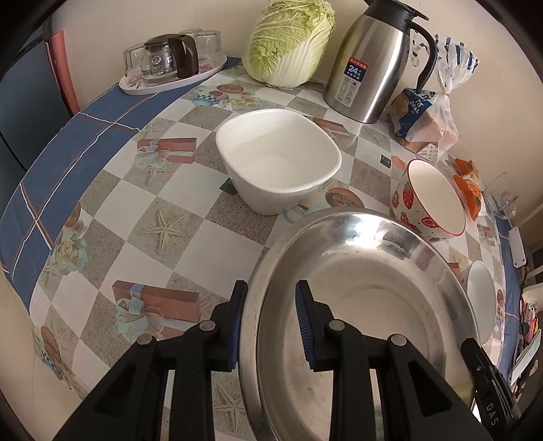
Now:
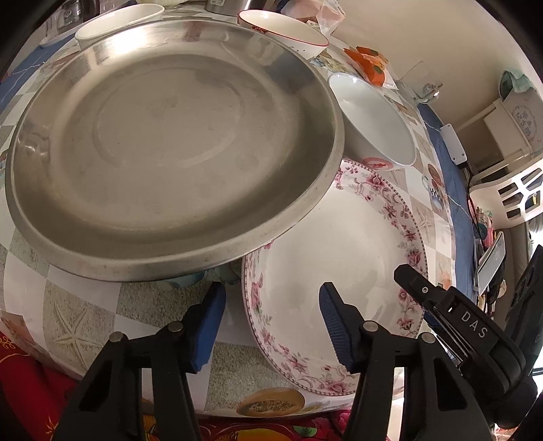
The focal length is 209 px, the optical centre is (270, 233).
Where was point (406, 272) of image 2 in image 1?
moved
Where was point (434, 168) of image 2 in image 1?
[501, 291]
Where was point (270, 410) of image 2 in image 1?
out of view
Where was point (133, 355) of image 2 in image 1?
on the gripper
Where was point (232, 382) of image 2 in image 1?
out of view
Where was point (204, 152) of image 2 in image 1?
hidden
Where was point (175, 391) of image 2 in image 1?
on the gripper
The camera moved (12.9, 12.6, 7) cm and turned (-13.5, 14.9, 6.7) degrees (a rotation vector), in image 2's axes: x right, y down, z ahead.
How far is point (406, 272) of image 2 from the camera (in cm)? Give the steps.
Match in image 1: it moved, so can't triangulate
Depth ≈ 14.5 cm
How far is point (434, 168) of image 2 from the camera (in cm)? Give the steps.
Match in image 1: (501, 291)
Lens distortion: too large to triangulate
Depth ≈ 29.1 cm
